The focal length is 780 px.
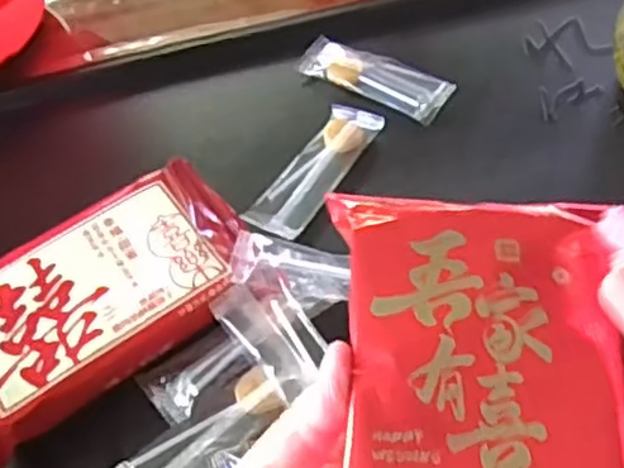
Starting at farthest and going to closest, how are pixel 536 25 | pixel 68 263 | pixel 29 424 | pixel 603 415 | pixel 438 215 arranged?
pixel 536 25 > pixel 68 263 > pixel 29 424 > pixel 438 215 > pixel 603 415

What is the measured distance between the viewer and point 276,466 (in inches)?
10.08

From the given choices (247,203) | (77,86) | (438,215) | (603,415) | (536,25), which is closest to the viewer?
(603,415)

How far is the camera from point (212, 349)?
1.360ft

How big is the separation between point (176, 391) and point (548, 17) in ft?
1.23

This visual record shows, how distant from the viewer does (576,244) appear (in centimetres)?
27.1

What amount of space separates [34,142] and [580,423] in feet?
1.53

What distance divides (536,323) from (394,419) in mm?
58

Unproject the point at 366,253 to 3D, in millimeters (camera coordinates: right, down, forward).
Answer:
(20, 7, 279)

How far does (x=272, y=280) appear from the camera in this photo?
413 millimetres

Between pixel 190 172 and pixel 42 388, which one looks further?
pixel 190 172

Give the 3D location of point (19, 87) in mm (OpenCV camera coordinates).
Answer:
(-221, -112, 623)

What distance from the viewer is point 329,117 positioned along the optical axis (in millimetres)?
517

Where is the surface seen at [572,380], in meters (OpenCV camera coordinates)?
(0.086, 0.049, 0.253)

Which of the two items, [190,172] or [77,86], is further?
[77,86]

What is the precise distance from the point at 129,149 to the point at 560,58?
0.31m

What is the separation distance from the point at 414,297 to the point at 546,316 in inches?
1.78

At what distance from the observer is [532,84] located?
0.52 meters

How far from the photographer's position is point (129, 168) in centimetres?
57.0

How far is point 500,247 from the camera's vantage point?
271 mm

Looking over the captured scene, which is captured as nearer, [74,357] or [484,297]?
[484,297]

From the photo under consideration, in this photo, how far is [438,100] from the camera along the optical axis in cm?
51.4

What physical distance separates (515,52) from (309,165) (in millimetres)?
175
